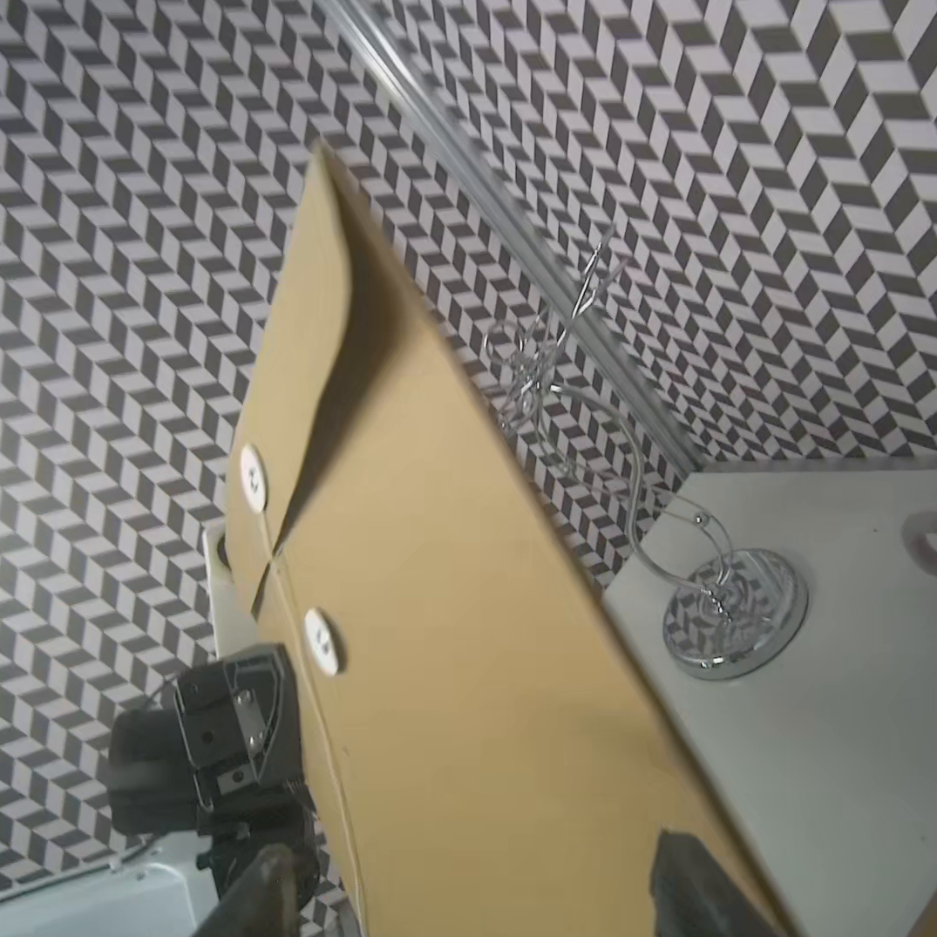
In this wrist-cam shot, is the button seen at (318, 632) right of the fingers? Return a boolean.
False

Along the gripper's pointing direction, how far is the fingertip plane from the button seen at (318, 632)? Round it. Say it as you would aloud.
Ten centimetres.

